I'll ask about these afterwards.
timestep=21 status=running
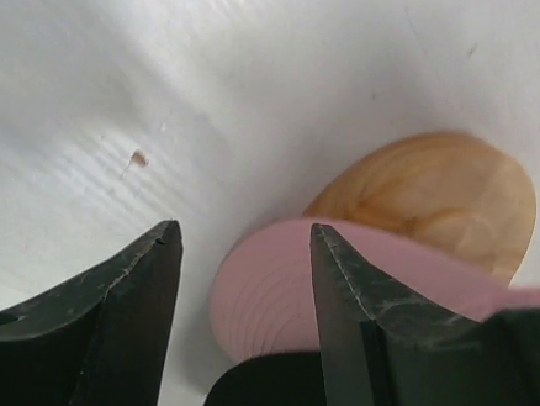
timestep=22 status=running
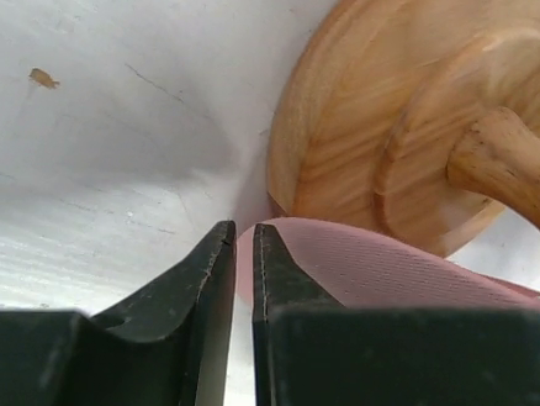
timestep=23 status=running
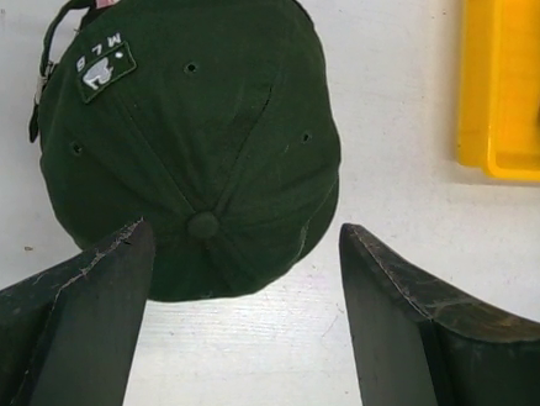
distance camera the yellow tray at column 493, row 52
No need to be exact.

approx. 19in

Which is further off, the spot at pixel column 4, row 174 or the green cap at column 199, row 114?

the spot at pixel column 4, row 174

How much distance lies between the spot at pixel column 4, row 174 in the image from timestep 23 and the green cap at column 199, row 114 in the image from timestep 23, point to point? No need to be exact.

approx. 11in

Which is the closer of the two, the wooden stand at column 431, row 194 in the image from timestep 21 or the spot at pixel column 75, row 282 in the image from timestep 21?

the spot at pixel column 75, row 282 in the image from timestep 21

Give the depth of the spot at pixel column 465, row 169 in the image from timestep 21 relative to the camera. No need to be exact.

approx. 9in

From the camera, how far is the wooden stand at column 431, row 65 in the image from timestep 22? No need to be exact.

approx. 6in

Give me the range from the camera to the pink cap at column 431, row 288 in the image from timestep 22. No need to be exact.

approx. 5in

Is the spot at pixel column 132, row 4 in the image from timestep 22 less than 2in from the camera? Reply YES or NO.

NO

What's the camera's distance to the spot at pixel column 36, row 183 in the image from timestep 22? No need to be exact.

approx. 5in

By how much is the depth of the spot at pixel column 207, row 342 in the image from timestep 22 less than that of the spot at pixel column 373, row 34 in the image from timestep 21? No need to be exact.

4in

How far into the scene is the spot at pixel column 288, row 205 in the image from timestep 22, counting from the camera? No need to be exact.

approx. 7in

